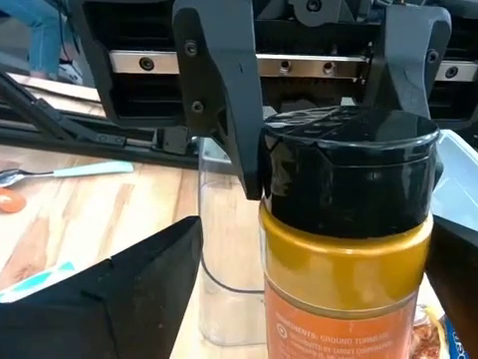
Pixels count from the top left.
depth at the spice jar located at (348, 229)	0.072 meters
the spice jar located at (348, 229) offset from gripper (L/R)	right 0.003 meters
